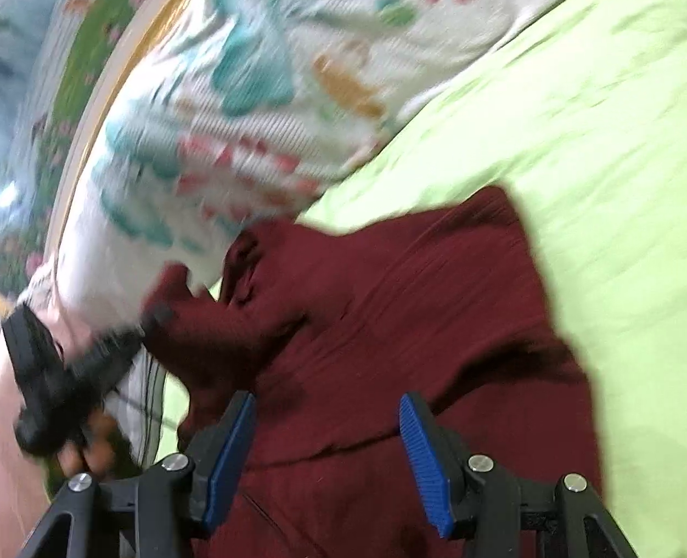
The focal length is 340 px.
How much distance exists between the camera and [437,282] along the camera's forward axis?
238 mm

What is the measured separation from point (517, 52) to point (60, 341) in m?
1.049

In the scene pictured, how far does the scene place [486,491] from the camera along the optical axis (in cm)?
6.0

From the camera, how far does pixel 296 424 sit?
0.266 meters

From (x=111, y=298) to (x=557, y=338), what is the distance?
76.5 centimetres

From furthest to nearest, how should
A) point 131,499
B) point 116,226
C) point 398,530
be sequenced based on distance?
point 116,226 → point 398,530 → point 131,499

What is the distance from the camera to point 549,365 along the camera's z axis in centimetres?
15.0

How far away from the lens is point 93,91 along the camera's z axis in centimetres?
50.0

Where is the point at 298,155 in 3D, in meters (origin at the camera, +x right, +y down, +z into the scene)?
(-0.062, -0.176, 0.454)

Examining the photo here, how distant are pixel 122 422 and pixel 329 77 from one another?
28.98 inches

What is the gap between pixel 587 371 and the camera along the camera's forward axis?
5.58 inches

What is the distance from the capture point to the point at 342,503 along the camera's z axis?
0.196 m

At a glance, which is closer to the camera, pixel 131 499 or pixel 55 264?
pixel 131 499

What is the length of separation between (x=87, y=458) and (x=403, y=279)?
11.31 inches

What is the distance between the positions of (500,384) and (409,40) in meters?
0.419

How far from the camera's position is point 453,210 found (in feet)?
0.846

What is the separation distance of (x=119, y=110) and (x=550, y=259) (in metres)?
0.588

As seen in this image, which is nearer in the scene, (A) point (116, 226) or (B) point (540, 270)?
(B) point (540, 270)

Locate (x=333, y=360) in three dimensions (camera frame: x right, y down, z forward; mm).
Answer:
(-8, 72, 290)

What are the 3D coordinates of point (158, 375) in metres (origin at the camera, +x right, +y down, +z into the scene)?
(-0.370, 0.186, 0.585)

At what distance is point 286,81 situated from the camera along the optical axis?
0.398m

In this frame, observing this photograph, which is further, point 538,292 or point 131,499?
point 538,292

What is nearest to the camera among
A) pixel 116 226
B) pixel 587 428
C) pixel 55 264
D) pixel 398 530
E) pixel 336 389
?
pixel 587 428
